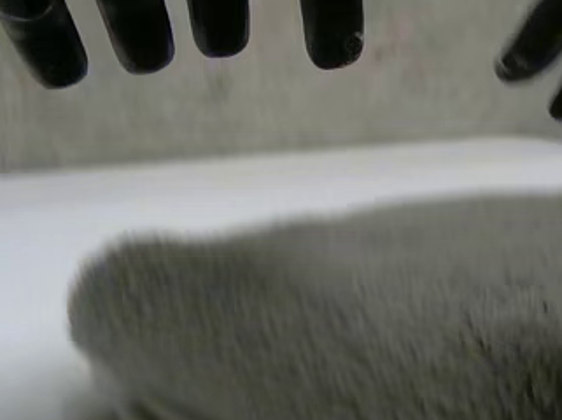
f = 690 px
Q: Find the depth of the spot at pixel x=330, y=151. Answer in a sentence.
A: The spot at pixel x=330, y=151 appears at a camera distance of 782 mm.
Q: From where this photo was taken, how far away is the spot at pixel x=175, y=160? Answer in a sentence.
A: In camera coordinates, the spot at pixel x=175, y=160 has a depth of 706 mm.
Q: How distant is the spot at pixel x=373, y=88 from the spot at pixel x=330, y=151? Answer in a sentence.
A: The straight-line distance between the spot at pixel x=330, y=151 and the spot at pixel x=373, y=88 is 94 mm.
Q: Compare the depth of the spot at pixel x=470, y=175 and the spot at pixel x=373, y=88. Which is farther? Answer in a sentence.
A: Checking the spot at pixel x=470, y=175 against the spot at pixel x=373, y=88, the farther from the camera turns out to be the spot at pixel x=373, y=88.
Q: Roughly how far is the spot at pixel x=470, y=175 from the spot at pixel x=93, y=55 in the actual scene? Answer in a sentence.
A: Going straight from the spot at pixel x=470, y=175 to the spot at pixel x=93, y=55 covers 374 mm.
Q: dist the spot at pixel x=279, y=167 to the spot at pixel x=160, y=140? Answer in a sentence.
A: The actual distance between the spot at pixel x=279, y=167 and the spot at pixel x=160, y=140 is close to 119 mm.
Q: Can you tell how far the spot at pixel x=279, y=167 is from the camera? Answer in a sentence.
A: The distance between the lens and the spot at pixel x=279, y=167 is 688 mm.
